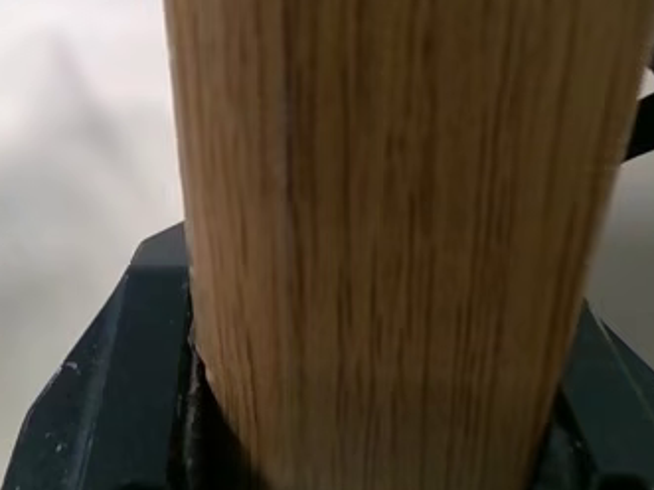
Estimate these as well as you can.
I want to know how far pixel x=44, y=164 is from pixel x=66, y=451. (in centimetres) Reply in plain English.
Measured point to point, pixel x=44, y=164 and pixel x=66, y=451 are 27.9 centimeters apart.
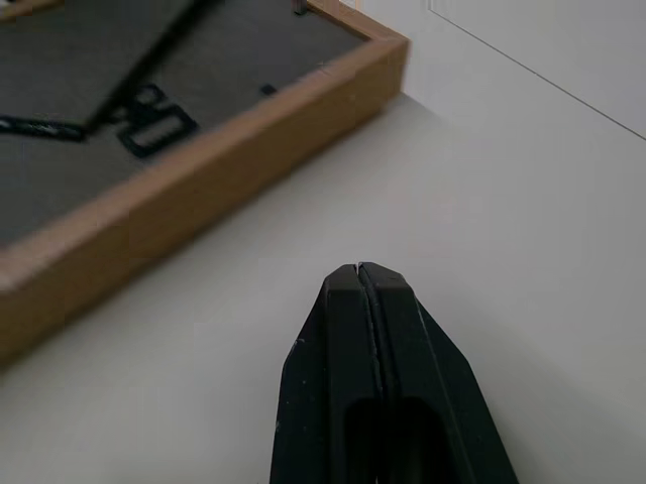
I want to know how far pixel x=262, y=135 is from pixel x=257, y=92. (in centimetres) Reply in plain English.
Measured point to point, pixel x=262, y=135 and pixel x=257, y=92 are 2.5 centimeters apart.
